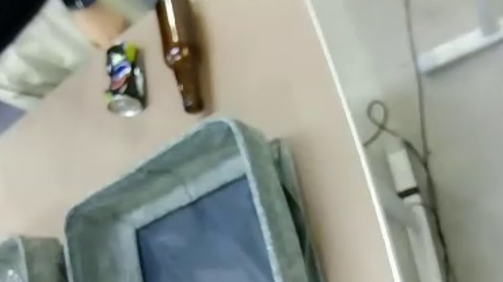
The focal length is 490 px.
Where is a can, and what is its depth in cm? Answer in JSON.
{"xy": [126, 95], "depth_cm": 68.6}
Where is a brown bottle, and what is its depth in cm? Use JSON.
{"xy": [178, 25], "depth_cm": 64.5}
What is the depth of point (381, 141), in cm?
138.2
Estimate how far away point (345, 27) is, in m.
1.540
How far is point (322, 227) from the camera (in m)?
0.502
